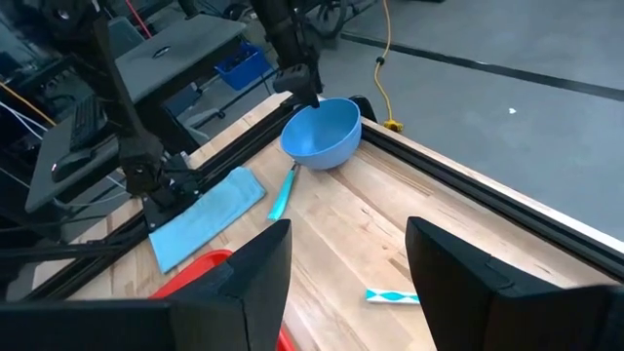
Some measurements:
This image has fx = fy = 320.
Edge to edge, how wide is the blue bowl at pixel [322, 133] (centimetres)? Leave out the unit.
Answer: 14.8
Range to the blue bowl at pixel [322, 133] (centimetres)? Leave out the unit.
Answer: 62.5
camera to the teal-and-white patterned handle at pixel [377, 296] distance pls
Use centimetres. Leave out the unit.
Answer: 38.3
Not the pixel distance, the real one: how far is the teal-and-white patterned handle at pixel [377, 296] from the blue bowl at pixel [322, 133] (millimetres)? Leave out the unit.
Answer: 340
